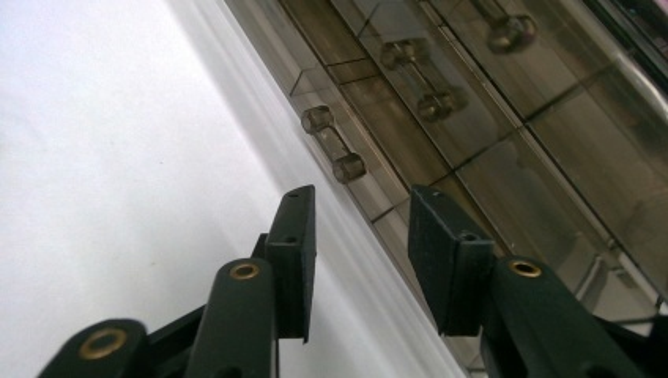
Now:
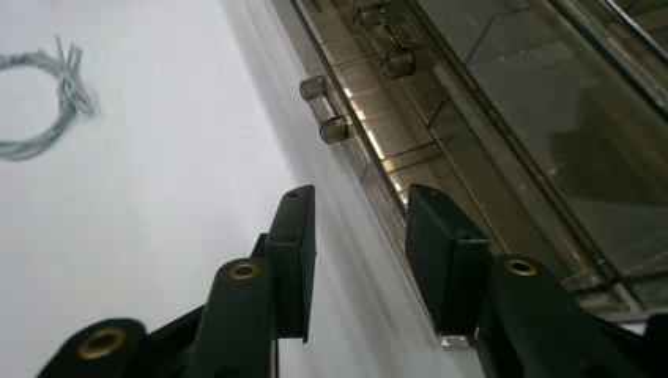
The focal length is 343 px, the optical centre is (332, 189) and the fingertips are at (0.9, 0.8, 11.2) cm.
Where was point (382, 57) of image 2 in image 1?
[418, 100]
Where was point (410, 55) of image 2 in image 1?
[447, 100]
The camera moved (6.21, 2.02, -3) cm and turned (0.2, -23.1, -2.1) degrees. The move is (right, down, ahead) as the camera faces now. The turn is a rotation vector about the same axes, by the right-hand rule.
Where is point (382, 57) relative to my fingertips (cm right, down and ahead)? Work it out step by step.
Same point in image 1: (418, 100)
Lens distortion: small
Corrected for the turn = (418, 100) rotated by (-0.2, 23.1, 2.1) degrees = (596, 89)
Disparity in x = 596 - 382 = 214 px
Pixels from centre = 596 - 332 = 264 px
Depth = (focal length * move right - pixels from centre * move ahead) / disparity = (343 * 6.21 - 264 * (-3)) / 214 = (2130.03 - (-792)) / 214 = 2922.03 / 214 = 13.7 cm
Right of the camera = (x - centre x) * depth / focal length = (382 - 332) * 13.7 / 343 = 2.0 cm
Down from the camera = (y - centre y) * depth / focal length = (57 - 189) * 13.7 / 343 = -5.3 cm
From the fingertips = (right, down, depth) - fingertips = (2.0, -5.3, 13.7) - (0.9, 0.8, 11.2) = (1.1, -6.1, 2.5) cm
Would closing now pinch that exact spot? no
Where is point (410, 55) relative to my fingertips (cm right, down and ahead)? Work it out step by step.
Same point in image 1: (447, 100)
Lens distortion: small
Corrected for the turn = (447, 100) rotated by (-0.2, 23.1, 2.1) degrees = (641, 86)
Disparity in x = 641 - 410 = 231 px
Pixels from centre = 641 - 332 = 309 px
Depth = (focal length * move right - pixels from centre * move ahead) / disparity = (343 * 6.21 - 309 * (-3)) / 231 = (2130.03 - (-927)) / 231 = 3057.03 / 231 = 13.2 cm
Right of the camera = (x - centre x) * depth / focal length = (410 - 332) * 13.2 / 343 = 3.0 cm
Down from the camera = (y - centre y) * depth / focal length = (55 - 189) * 13.2 / 343 = -5.2 cm
From the fingertips = (right, down, depth) - fingertips = (3.0, -5.2, 13.2) - (0.9, 0.8, 11.2) = (2.1, -6.0, 2.0) cm
Would closing now pinch that exact spot? no
